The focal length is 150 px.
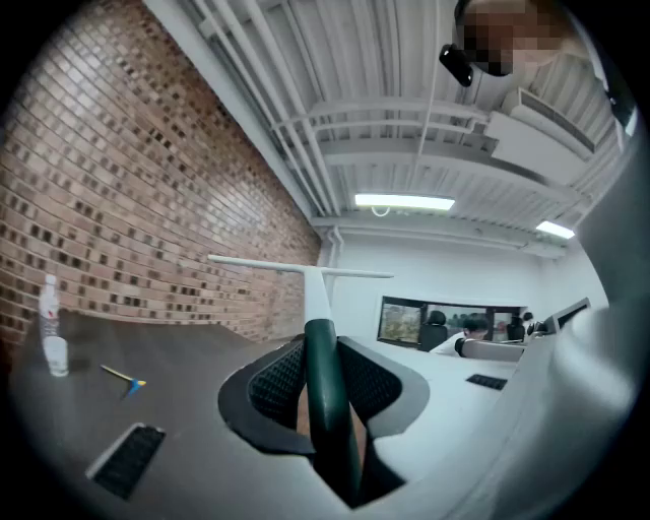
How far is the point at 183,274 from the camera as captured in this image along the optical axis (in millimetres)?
1251

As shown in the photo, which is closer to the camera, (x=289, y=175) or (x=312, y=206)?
(x=289, y=175)

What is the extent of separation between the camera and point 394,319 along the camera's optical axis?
3.58 metres

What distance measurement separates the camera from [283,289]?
3.01 metres

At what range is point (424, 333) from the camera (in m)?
3.12

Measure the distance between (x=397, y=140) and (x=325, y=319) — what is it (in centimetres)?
233.8

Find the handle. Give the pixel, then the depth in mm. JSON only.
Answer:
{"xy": [323, 391], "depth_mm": 73}

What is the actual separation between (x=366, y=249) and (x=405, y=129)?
2997 mm

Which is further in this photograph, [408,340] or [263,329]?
[408,340]

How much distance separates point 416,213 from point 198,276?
392.1cm

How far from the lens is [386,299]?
3726mm

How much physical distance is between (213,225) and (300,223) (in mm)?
2002

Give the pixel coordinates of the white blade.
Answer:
(300, 267)

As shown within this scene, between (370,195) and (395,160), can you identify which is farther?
(370,195)

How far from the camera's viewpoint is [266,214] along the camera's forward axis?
2392 millimetres

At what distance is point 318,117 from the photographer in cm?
144.5

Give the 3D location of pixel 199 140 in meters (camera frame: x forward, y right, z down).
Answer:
(1.151, -1.357, -1.285)

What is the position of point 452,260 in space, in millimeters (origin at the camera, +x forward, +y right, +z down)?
(3228, 3241, 59)

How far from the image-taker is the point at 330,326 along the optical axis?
10.9 centimetres
